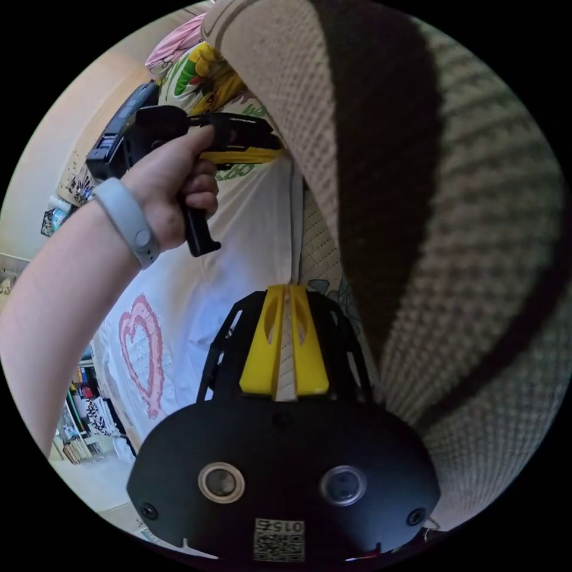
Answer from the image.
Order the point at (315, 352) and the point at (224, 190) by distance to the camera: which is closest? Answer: point at (315, 352)
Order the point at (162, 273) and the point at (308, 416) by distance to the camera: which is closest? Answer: point at (308, 416)
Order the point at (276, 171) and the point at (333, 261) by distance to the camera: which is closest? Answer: point at (333, 261)
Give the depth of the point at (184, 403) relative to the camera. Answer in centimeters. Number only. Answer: 21.5
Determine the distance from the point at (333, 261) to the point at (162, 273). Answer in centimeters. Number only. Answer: 27.7
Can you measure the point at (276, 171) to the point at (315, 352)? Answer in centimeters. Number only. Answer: 24.4
